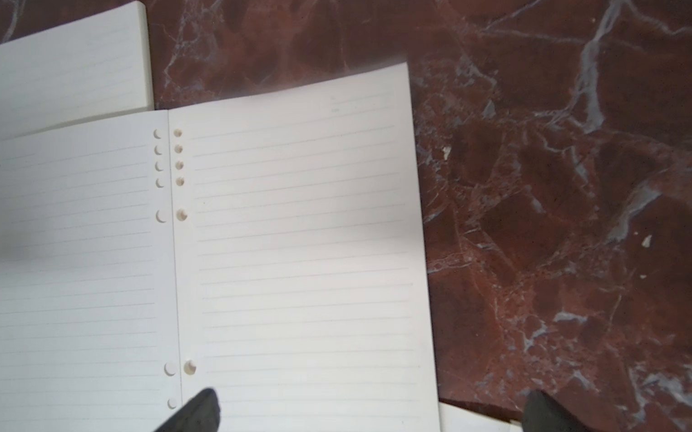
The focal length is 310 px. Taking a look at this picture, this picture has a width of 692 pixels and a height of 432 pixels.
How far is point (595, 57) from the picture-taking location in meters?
0.145

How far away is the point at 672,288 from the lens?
0.428 feet

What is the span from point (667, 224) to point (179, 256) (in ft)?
0.872

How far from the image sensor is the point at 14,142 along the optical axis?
244 mm

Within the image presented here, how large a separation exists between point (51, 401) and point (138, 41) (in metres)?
0.235

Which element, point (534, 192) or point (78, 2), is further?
point (78, 2)

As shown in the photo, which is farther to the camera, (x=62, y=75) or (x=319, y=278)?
(x=62, y=75)

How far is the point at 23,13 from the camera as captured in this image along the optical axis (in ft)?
0.831

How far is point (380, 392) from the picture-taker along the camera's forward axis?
163mm

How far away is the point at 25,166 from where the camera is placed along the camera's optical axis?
239 millimetres

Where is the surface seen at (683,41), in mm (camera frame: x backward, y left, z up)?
(-134, -160, 77)

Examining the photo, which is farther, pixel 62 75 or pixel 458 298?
pixel 62 75

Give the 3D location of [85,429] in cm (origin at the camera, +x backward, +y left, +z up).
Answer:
(-21.3, 17.2, -13.3)

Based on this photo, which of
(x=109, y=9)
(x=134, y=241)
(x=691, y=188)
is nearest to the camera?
(x=691, y=188)

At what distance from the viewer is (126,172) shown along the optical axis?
0.212 m

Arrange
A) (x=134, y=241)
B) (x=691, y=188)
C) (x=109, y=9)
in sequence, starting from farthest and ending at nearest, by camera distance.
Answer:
(x=109, y=9) > (x=134, y=241) > (x=691, y=188)

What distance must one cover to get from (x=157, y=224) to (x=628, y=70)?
276 mm

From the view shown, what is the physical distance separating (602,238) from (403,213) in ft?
0.321

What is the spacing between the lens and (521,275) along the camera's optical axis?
0.489 feet

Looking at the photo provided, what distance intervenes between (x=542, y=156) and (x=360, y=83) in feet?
0.342

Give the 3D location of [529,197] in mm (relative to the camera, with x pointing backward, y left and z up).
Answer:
(-150, -95, 9)

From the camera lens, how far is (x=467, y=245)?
0.158 metres

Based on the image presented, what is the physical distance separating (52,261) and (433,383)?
265mm
